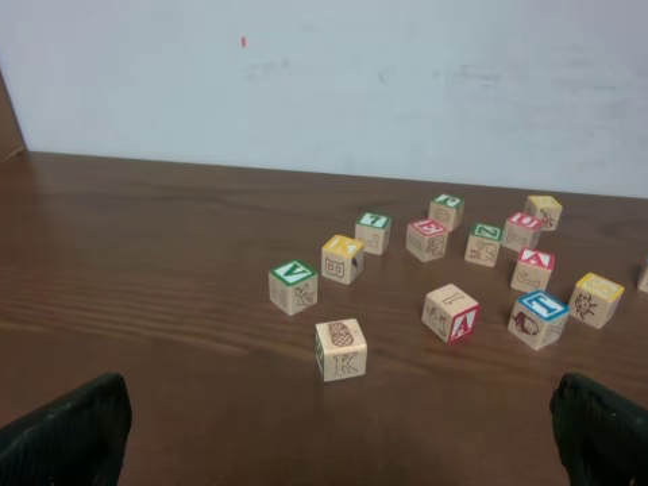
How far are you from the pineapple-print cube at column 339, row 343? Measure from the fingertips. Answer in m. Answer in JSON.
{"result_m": 0.203}
